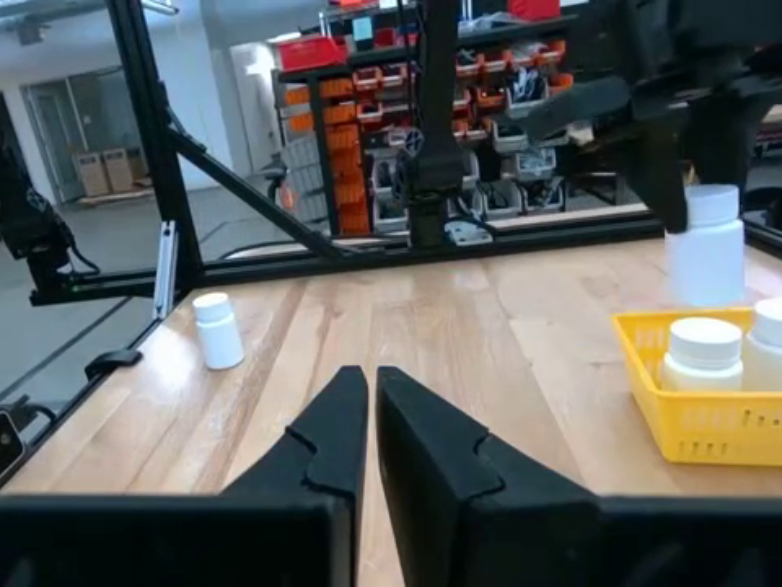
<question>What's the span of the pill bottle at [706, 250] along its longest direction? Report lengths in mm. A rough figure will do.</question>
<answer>75 mm</answer>
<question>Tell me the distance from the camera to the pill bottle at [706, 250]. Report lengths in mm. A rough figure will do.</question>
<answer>325 mm</answer>
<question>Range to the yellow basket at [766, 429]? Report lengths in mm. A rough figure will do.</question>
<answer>293 mm</answer>
